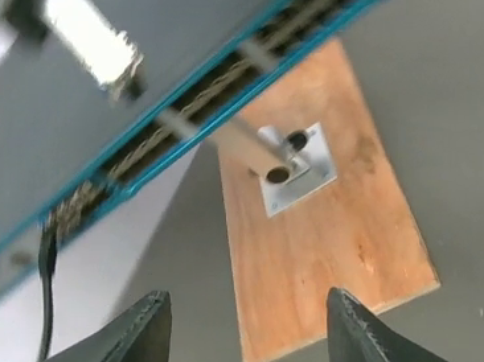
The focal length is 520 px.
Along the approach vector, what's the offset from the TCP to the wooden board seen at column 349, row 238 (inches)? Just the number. 10.5
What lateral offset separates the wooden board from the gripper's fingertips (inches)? right: 4.3
